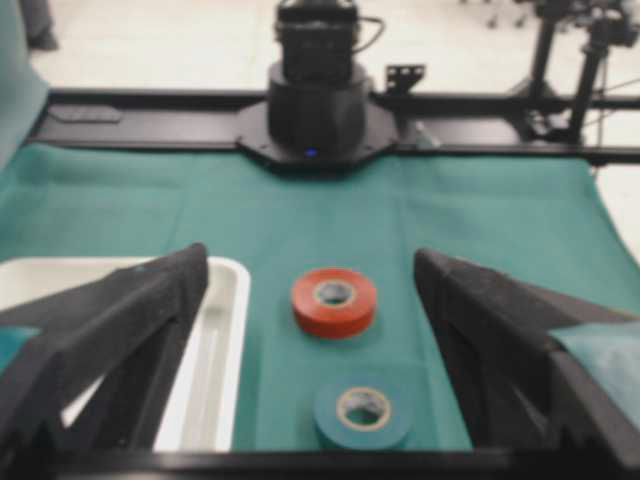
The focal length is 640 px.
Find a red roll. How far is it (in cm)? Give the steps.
Location: (332, 299)
Opposite edges: (292, 303), (375, 303)
Span in the image = 375 - 292 = 83 px
Actual span ≈ 7.2 cm
Depth = focal length × actual span / span in the image = 640 × 7.2 / 83 = 55.5 cm
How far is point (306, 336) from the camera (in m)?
0.55
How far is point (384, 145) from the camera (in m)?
0.81
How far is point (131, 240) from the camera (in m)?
0.66
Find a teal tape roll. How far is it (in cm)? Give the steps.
Location: (363, 412)
Opposite edges: (314, 411), (411, 411)
Span in the image = 411 - 314 = 97 px
Actual span ≈ 7.0 cm
Depth = focal length × actual span / span in the image = 640 × 7.0 / 97 = 46.2 cm
